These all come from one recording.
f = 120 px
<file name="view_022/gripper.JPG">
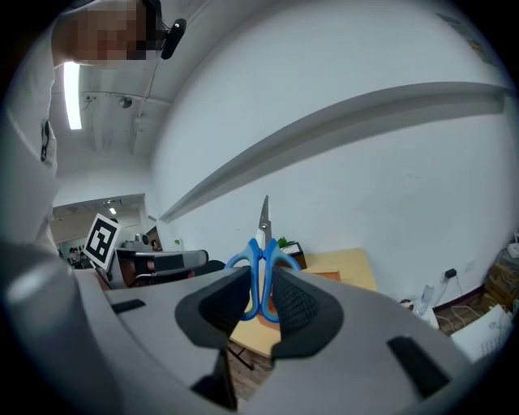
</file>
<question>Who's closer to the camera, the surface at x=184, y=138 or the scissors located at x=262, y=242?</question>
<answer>scissors located at x=262, y=242</answer>
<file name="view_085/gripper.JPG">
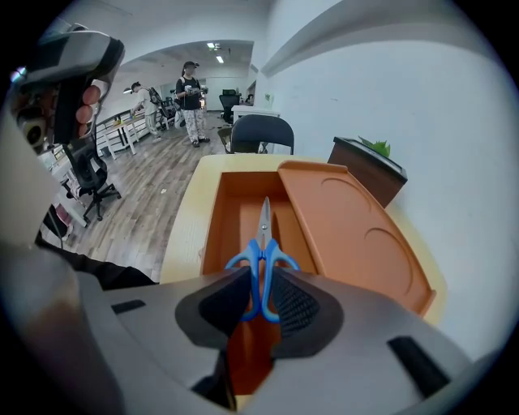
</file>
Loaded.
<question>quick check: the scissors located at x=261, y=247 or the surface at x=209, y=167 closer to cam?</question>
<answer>scissors located at x=261, y=247</answer>
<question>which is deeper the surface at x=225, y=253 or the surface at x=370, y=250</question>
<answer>surface at x=225, y=253</answer>
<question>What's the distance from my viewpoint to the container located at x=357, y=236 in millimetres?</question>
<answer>114</answer>
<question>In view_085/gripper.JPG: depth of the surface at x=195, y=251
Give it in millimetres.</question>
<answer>159</answer>
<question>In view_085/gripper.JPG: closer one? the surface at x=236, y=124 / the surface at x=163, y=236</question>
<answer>surface at x=236, y=124</answer>
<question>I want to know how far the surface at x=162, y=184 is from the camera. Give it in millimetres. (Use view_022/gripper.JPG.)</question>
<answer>1856</answer>
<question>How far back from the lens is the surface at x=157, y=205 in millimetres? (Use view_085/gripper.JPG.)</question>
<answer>1071</answer>
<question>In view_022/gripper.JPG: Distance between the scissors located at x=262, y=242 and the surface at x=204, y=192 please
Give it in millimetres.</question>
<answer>1395</answer>
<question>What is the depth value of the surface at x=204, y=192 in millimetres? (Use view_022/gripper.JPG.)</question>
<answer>1336</answer>
